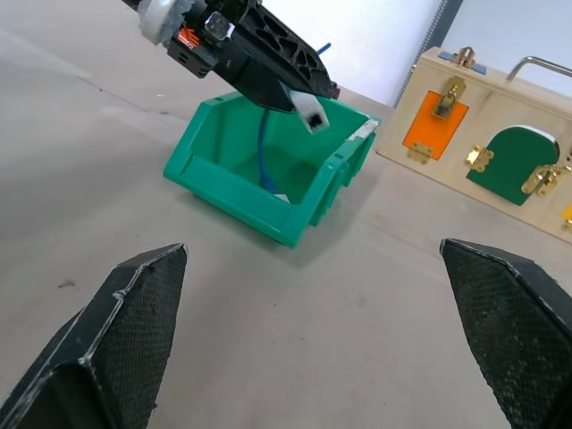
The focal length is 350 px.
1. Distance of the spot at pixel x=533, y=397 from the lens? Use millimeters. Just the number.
65
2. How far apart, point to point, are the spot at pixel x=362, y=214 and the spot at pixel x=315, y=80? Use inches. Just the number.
6.7
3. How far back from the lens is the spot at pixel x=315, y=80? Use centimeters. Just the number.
21.6
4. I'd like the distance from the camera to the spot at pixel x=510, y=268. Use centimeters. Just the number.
7.2
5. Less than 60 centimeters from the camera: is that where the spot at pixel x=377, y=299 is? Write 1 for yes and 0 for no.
1
